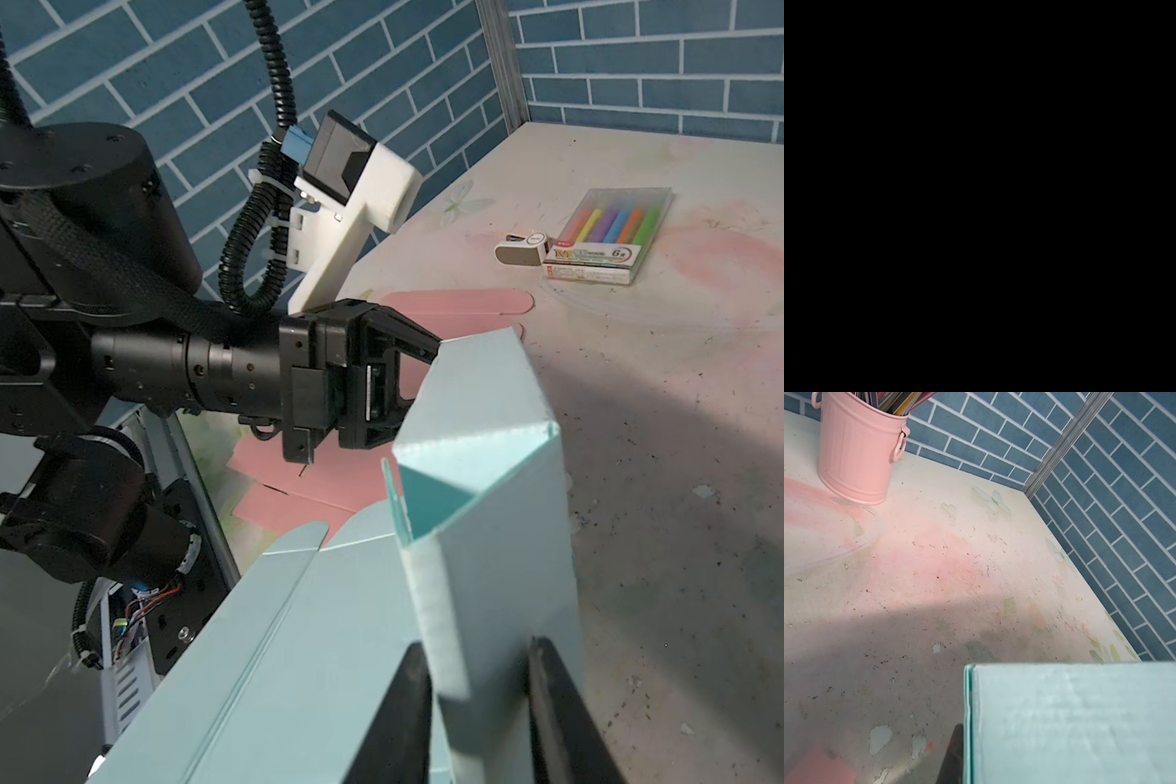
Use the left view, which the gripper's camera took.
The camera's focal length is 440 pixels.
1. what is distance of the point at [766, 344] to the camera
31.4 cm
2. Which is more close to camera, the small stapler at [520, 249] or the point at [336, 354]?
the point at [336, 354]
3. What's farther from the viewpoint: the point at [628, 612] or the point at [633, 183]?
the point at [633, 183]
4. From where the camera is, is the point at [583, 140] the more distant one compared to the marker pack at [609, 234]?
yes
5. How distant is the small stapler at [520, 249] from the point at [144, 668]?
52.8 cm
6. please estimate depth for the point at [766, 90]
45.7 cm
7. Is the point at [144, 668] more than 90 cm from where the picture was taken?
no
